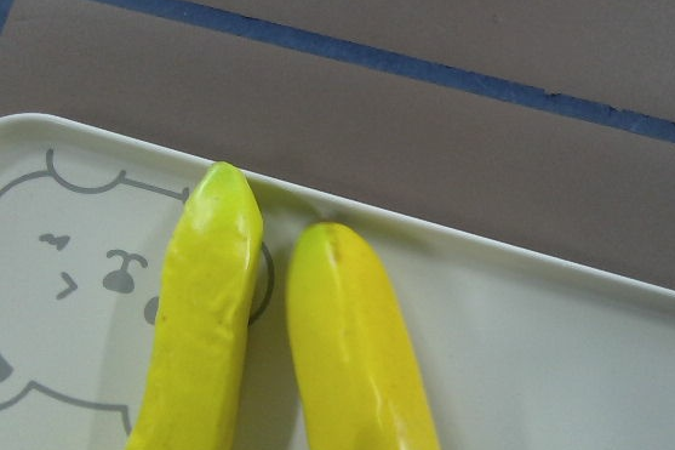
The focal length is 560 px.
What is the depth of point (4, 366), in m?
0.206
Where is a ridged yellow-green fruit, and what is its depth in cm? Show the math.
Location: (365, 404)
Edges: (296, 369), (410, 346)
Size in the image = √((410 - 296)² + (369 - 346)²) = 116 px
Real size ≈ 4.0 cm
Depth = focal length × real size / size in the image = 560 × 4.0 / 116 = 19.3 cm
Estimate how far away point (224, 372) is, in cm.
18.6
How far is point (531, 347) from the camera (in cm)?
22.8
